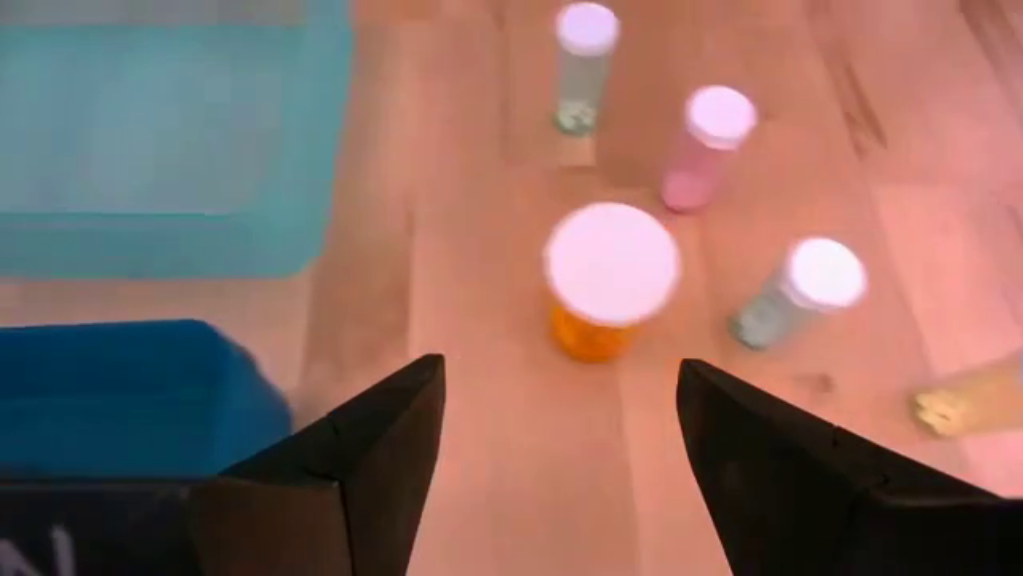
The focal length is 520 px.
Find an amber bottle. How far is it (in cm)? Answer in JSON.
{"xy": [609, 287], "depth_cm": 17.7}
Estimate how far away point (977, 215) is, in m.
0.27
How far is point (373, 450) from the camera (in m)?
0.07
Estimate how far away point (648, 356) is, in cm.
23.5
